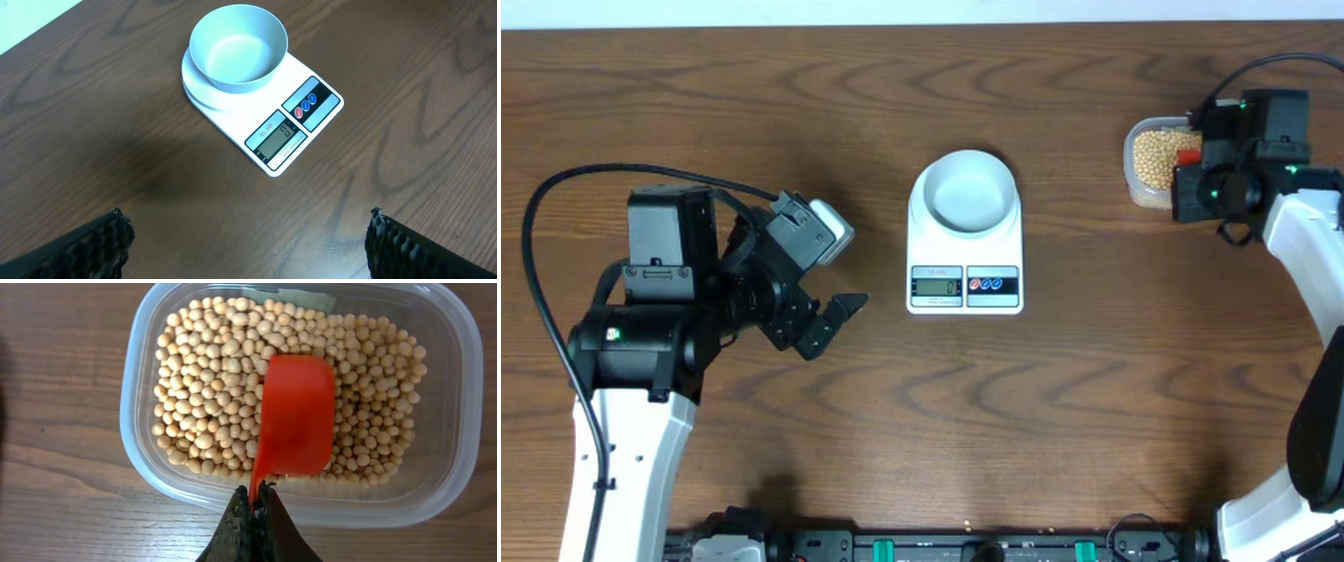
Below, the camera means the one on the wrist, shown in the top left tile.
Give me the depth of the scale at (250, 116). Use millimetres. 339 mm
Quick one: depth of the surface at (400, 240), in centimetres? 7.9 cm
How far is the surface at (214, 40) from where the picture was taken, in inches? 13.5 in
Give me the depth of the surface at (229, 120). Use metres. 0.337 m
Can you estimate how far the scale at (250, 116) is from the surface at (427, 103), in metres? 0.261 m
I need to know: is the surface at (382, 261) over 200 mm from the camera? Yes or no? no
